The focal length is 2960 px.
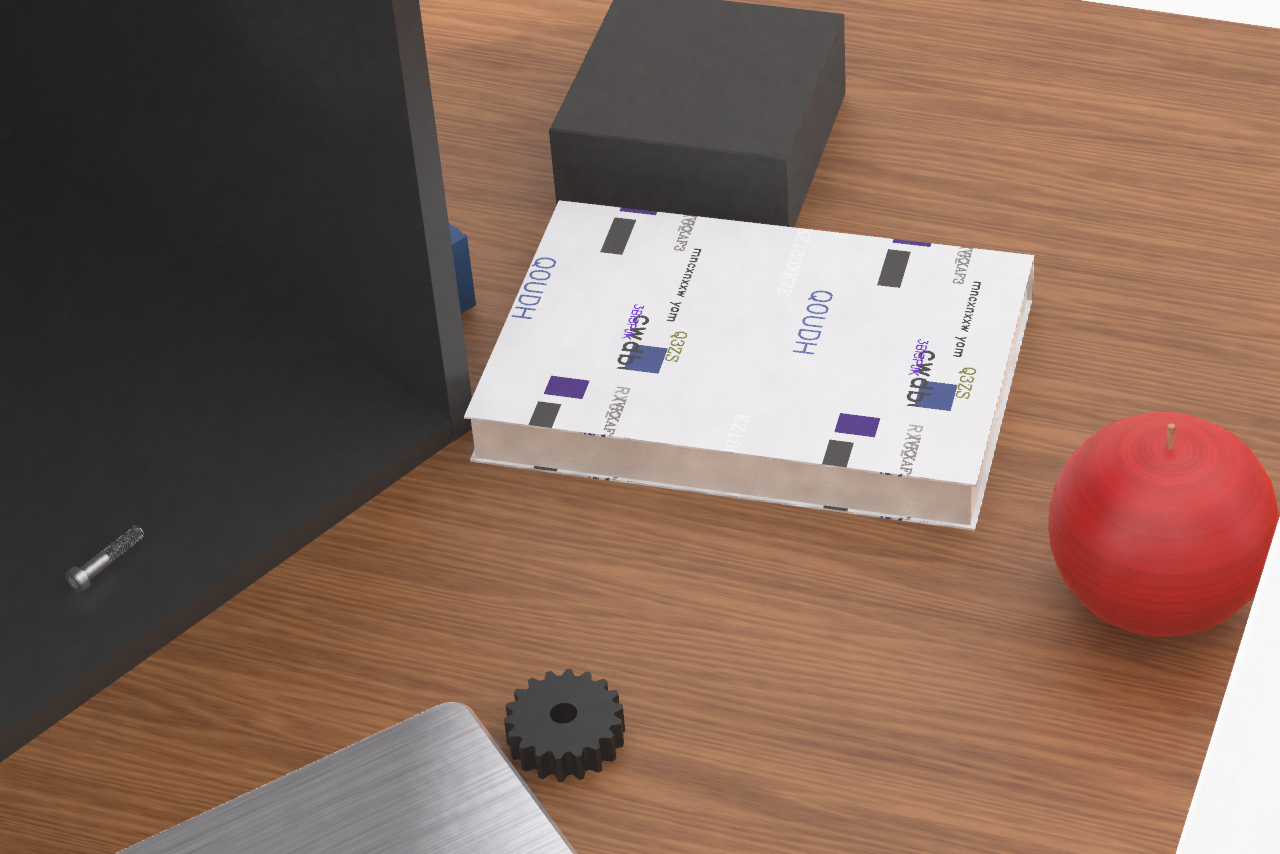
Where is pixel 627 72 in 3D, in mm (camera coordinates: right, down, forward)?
(-5, -150, 1254)

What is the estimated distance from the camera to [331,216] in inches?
44.50

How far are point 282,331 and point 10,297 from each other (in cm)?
11.9

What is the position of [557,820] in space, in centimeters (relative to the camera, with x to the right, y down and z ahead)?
(-2.8, 13.5, 101.3)

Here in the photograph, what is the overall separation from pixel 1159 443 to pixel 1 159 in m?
0.543

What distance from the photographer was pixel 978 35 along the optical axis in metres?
1.333

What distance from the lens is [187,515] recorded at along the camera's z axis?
111.8 centimetres

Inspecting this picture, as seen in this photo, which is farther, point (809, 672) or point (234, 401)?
point (234, 401)

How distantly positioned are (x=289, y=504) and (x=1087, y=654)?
0.995 ft

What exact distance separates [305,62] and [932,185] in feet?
0.994

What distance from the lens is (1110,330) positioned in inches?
46.49

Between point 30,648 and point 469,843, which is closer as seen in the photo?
point 469,843

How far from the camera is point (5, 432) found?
3.801 feet

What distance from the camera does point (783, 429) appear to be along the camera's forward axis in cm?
111.5

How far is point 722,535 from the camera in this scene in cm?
110.9

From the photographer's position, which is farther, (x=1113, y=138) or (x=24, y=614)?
(x=1113, y=138)

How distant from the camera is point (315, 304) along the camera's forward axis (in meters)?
1.179
